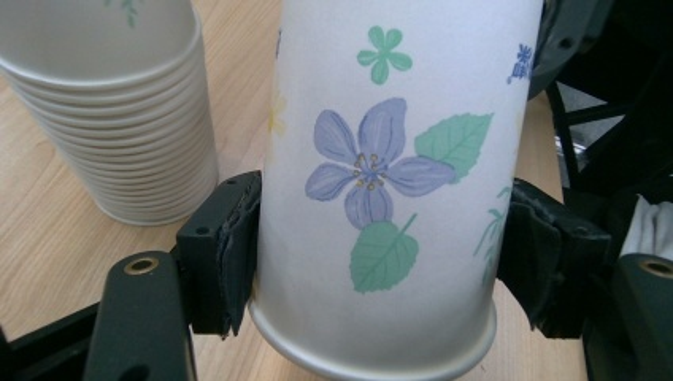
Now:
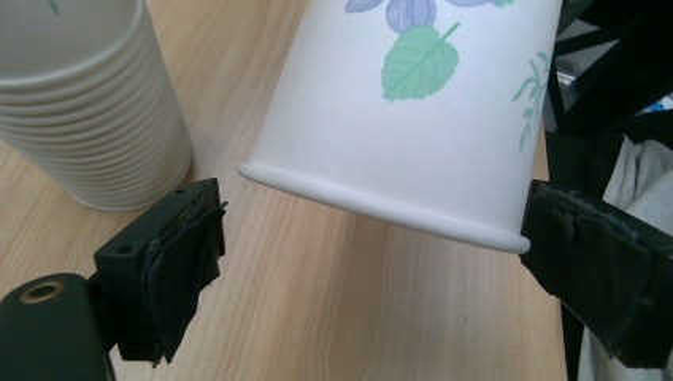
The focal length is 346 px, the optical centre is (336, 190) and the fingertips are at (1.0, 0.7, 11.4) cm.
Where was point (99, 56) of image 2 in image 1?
[155, 69]
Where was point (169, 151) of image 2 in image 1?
[197, 171]
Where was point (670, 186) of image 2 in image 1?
out of view
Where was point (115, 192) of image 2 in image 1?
[140, 205]
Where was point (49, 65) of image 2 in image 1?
[112, 71]
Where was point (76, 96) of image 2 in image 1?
[127, 103]
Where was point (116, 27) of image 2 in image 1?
[175, 47]
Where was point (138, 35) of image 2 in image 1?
[191, 58]
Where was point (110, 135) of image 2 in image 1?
[148, 146]
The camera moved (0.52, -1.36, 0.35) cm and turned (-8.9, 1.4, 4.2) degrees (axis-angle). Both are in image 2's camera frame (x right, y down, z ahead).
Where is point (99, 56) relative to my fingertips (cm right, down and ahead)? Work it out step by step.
Same point in image 1: (155, 69)
Lens distortion: small
Without the rotation = (155, 69) rotated by (8.9, -1.4, -4.2) degrees = (120, 18)
Shift in y = 18 - 56 = -38 px
Pixels from centre = 18 - 190 = -172 px
Depth = (focal length × move down - pixels from centre × move ahead) / shift = (346 × (-1.36) - (-172) × 0.35) / (-38) = (-470.56 - (-60.2)) / (-38) = -410.36 / (-38) = 10.8 cm
Right of the camera ≈ -7.5 cm
Down from the camera ≈ -4.3 cm
Offset = (right, down, depth) - fingertips = (-7.5, -4.3, 10.8) - (1.0, 0.7, 11.4) = (-8.5, -5.0, -0.6) cm
Would the fingertips close on that exact spot? no
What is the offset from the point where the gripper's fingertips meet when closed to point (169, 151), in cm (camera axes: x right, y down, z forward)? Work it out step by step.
Same point in image 1: (197, 171)
Lens distortion: small
Without the rotation = (197, 171) rotated by (8.9, -1.4, -4.2) degrees = (181, 127)
Shift in y = 127 - 151 = -24 px
Pixels from centre = 127 - 190 = -63 px
Depth = (focal length × move down - pixels from centre × move ahead) / shift = (346 × (-1.36) - (-63) × 0.35) / (-24) = (-470.56 - (-22.05)) / (-24) = -448.51 / (-24) = 18.7 cm
Right of the camera = (x - centre x) × depth / focal length = (169 - 336) × 18.7 / 346 = -9.0 cm
Down from the camera = (y - centre y) × depth / focal length = (151 - 190) × 18.7 / 346 = -2.1 cm
Offset = (right, down, depth) - fingertips = (-9.0, -2.1, 18.7) - (1.0, 0.7, 11.4) = (-10.0, -2.8, 7.3) cm
Would the fingertips close on that exact spot? no
